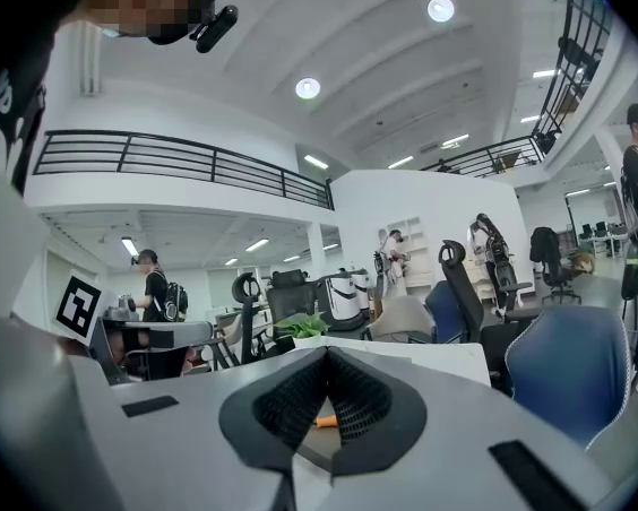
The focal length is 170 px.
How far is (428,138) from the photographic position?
514.3 cm

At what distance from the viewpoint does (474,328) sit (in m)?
0.663

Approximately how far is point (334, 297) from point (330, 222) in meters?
2.070

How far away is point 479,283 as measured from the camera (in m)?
2.232

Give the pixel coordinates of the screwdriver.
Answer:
[325, 422]

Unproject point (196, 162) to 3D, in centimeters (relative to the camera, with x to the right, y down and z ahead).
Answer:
(-209.5, -159.7, 239.6)

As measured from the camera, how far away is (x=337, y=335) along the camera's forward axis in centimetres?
269.9

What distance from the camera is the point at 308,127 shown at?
4547mm

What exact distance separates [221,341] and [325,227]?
3621mm

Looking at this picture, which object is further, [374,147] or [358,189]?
[374,147]

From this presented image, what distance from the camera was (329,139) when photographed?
17.002ft

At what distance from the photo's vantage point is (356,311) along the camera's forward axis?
298.9cm

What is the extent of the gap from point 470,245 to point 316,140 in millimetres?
4952

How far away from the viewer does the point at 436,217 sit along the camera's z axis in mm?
2745

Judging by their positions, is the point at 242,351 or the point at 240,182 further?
the point at 240,182

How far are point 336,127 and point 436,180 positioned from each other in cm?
402.4

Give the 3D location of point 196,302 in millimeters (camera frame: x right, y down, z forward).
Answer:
(-4959, 1820, 5952)

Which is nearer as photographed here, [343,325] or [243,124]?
[343,325]
